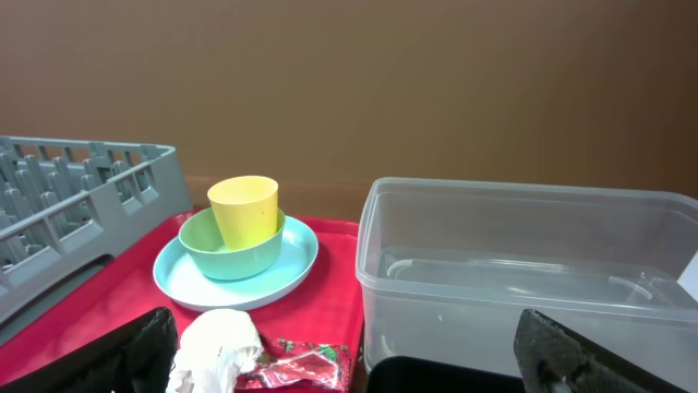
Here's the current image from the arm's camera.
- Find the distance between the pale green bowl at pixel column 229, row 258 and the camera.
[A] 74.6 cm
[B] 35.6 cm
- B
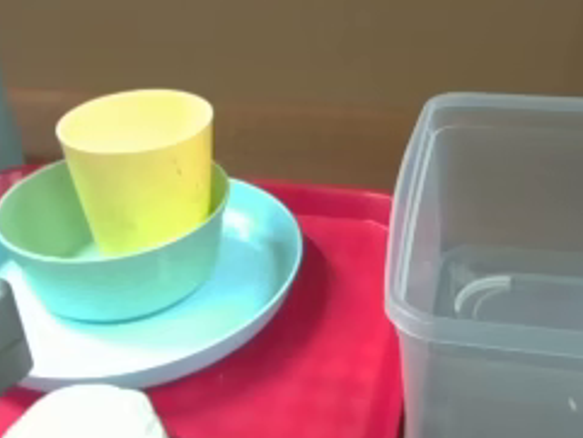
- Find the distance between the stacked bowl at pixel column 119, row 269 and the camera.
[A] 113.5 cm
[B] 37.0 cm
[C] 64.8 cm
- B
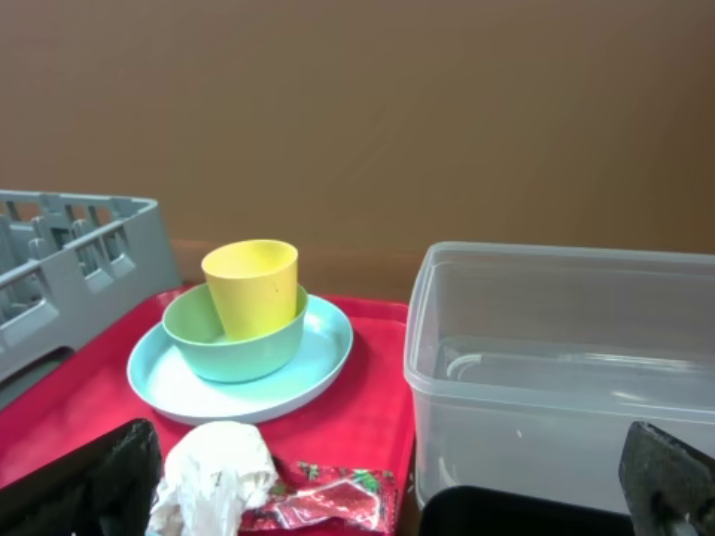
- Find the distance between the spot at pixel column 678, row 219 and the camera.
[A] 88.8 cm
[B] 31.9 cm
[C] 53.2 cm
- C
